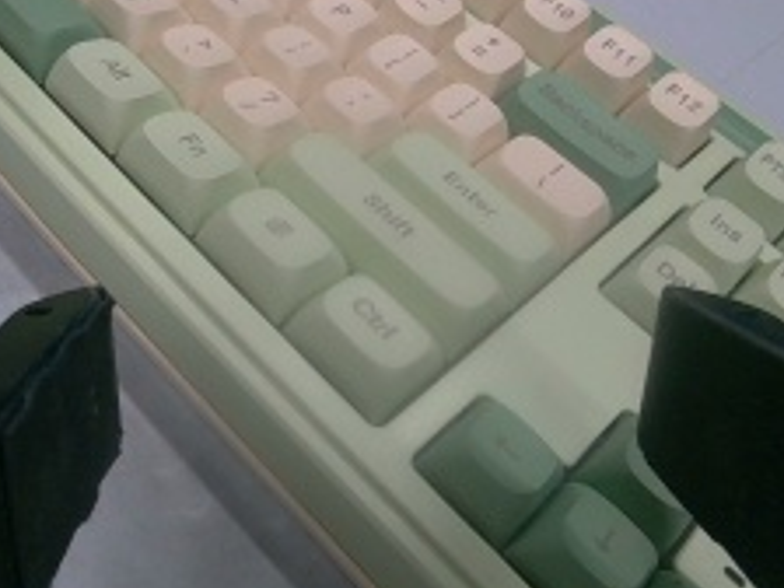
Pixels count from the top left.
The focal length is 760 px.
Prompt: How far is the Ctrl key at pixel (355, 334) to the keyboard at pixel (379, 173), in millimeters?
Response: 41 mm

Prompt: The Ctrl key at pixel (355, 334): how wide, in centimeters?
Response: 2.2 cm

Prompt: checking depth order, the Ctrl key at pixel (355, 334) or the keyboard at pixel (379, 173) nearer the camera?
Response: The Ctrl key

